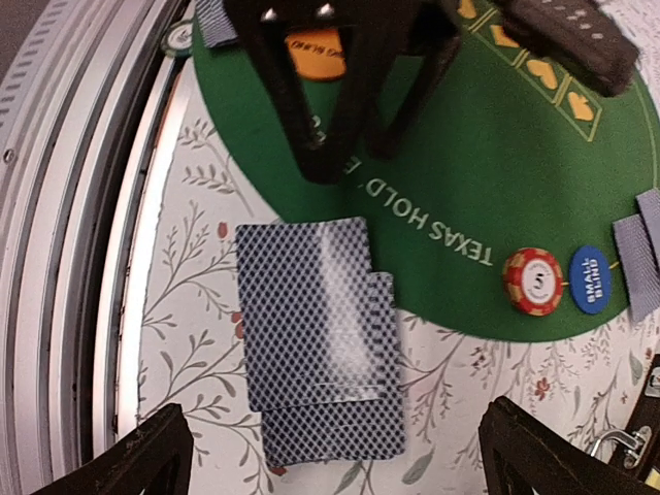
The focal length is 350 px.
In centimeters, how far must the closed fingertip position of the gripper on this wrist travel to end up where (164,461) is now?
5.1

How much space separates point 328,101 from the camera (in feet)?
0.646

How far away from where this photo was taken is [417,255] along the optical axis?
187 mm

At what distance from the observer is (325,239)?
16.0 centimetres

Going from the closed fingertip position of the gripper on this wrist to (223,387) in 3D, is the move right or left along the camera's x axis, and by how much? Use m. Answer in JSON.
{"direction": "left", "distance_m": 0.056}

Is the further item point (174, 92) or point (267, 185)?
point (174, 92)

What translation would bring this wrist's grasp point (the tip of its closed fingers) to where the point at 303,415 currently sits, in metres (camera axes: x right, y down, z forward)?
(-0.014, 0.023, 0.050)

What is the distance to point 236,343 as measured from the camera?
0.167m

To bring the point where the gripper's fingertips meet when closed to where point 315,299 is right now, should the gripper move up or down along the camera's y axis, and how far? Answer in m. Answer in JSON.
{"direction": "up", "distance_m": 0.029}

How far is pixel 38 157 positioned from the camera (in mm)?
166

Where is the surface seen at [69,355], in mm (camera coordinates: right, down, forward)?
(-148, 62, 153)

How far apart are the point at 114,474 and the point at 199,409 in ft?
0.356

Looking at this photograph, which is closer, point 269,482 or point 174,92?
point 269,482

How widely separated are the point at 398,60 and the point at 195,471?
0.278m

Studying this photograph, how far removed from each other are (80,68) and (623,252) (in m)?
0.423

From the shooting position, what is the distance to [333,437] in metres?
0.144

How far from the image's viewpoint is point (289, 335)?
0.148m

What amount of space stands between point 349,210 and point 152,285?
0.365 feet

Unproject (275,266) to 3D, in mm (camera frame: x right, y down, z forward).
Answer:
(-25, 9, 154)

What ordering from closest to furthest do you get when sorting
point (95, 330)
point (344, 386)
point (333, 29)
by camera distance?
1. point (344, 386)
2. point (95, 330)
3. point (333, 29)

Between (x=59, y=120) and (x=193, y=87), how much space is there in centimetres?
9.7

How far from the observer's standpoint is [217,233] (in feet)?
0.577

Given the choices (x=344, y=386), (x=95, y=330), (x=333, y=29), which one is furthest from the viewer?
(x=333, y=29)

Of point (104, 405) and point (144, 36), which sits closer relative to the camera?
point (104, 405)

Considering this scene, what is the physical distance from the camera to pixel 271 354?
0.145 m

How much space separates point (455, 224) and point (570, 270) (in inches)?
3.67

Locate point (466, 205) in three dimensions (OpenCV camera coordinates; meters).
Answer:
(0.080, -0.024, 0.197)
